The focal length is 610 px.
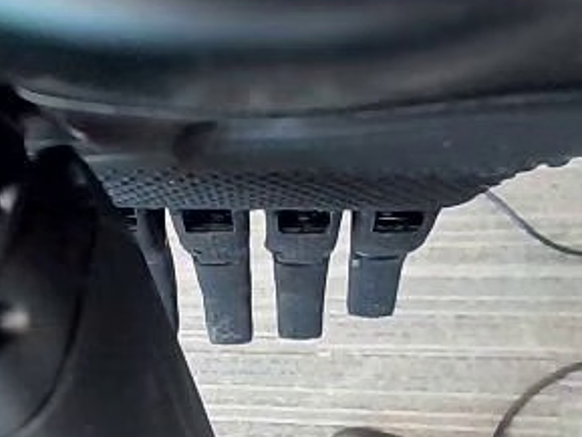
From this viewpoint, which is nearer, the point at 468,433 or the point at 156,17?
the point at 156,17

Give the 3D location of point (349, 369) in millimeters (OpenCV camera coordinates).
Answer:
(64, 167, 657)

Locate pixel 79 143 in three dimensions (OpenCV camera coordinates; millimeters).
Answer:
(-25, -9, 71)

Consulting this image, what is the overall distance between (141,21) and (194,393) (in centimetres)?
4.7

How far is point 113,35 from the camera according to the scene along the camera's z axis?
0.050 meters

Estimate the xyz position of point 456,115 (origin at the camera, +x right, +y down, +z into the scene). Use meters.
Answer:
(0.018, -0.011, 0.066)

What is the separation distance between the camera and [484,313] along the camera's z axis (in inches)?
25.32

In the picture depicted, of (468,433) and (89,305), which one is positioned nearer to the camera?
(89,305)

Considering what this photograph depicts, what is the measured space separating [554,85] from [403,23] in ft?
0.068

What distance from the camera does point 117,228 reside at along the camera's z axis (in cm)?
6.6

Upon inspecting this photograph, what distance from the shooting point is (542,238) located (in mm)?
650

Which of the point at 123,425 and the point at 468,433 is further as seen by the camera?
the point at 468,433

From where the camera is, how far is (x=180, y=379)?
0.071 meters

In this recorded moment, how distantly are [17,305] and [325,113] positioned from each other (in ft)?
0.113

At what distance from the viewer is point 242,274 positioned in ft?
0.534

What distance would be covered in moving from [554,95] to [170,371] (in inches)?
2.03

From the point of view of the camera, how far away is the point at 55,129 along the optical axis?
0.066 metres

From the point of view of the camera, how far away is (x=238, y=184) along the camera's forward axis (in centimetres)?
9.0

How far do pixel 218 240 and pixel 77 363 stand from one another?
0.279 ft

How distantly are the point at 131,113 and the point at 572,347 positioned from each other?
652 millimetres

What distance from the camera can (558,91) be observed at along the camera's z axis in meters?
0.065
